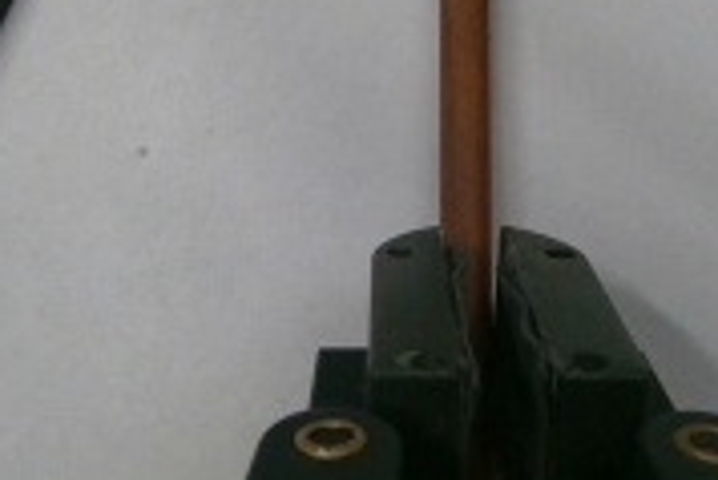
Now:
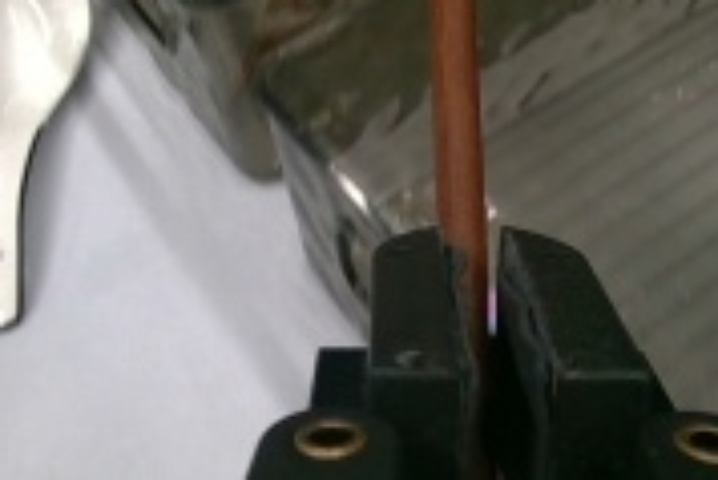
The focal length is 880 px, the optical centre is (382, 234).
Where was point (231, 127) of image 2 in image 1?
out of view
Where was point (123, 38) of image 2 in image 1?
out of view
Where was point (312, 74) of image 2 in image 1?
out of view
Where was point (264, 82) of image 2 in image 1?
out of view
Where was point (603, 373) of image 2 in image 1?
on the gripper
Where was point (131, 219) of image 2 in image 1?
out of view
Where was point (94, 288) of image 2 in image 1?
out of view
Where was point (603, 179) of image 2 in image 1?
out of view
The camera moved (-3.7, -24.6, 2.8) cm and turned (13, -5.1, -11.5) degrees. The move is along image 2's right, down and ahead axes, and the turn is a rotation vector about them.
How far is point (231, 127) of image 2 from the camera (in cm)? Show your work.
In image 1: out of view, so can't triangulate
Depth ~ 25.3 cm
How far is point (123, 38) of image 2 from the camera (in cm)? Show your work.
In image 1: out of view, so can't triangulate
Depth ~ 31.4 cm
